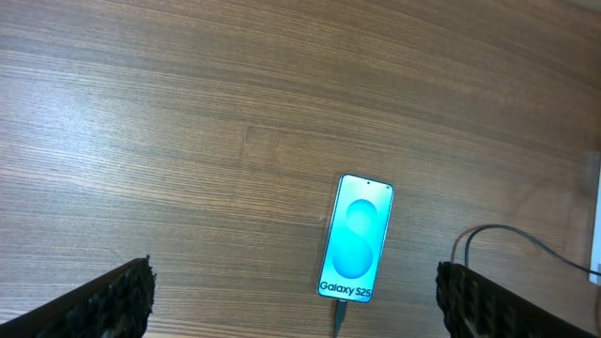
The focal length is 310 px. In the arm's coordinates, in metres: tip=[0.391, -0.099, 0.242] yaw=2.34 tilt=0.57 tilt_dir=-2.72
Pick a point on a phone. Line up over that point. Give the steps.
Phone: at (363, 196)
Spot straight below the gripper: (251, 216)
Error right in the image ~ 0.133 m
Error up in the image ~ 0.023 m
Image right, in the arm's axes = (cos(yaw), sin(yaw)) = (cos(2.34), sin(2.34)) = (-0.696, 0.718)
Image up, in the arm's axes = (-sin(yaw), cos(yaw)) = (-0.718, -0.696)
Move = error right * image right + error up * image up = 0.133 * (-0.696, 0.718) + 0.023 * (-0.718, -0.696) = (-0.109, 0.079) m
New position = tip + move = (0.391, -0.099) + (-0.109, 0.079) = (0.282, -0.020) m
Length of the move = sqrt((-0.109)**2 + 0.079**2) = 0.135 m
Lined up already (within 0.02 m)? 0.135 >= 0.02, so no
